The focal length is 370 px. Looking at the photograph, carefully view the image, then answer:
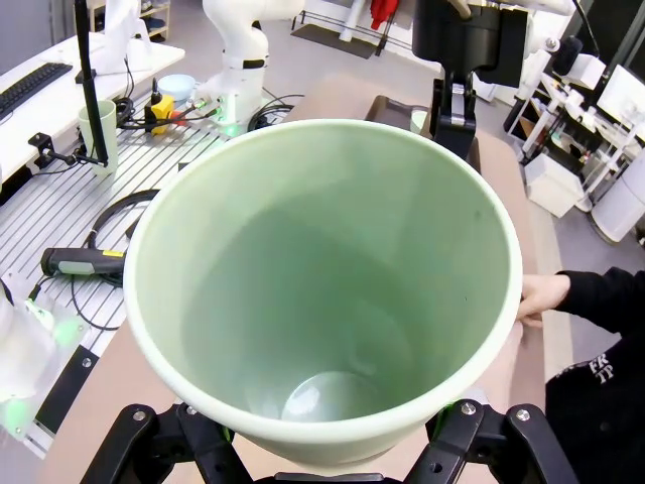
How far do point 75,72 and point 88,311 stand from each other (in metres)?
0.84

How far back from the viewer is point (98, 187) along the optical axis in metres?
0.69

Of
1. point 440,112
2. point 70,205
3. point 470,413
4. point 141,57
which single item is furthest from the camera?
point 141,57

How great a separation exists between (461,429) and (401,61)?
14.236 ft

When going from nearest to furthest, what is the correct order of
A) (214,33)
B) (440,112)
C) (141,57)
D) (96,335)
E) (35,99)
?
(440,112)
(96,335)
(35,99)
(141,57)
(214,33)

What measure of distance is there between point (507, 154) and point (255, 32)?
742 millimetres

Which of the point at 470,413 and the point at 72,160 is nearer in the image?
the point at 470,413

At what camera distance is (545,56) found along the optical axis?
313.4cm

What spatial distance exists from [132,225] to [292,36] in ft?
11.81

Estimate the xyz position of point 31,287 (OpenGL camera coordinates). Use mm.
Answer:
(-497, -63, -471)

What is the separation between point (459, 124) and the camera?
22.5 centimetres

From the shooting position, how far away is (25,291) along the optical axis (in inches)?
18.36

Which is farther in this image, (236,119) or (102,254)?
(236,119)

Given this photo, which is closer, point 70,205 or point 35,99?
point 70,205

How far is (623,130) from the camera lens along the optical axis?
2.32 m

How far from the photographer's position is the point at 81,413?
311 mm

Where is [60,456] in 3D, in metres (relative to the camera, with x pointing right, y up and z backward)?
(-0.287, -0.222, -0.273)

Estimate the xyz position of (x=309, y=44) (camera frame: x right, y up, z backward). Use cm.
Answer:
(-17.9, 213.0, -338.7)

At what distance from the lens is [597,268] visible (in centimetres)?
222.4

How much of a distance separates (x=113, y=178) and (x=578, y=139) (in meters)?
3.21

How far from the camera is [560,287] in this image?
1.562 ft

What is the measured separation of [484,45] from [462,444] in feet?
0.80

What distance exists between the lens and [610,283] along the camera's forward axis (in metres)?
0.47
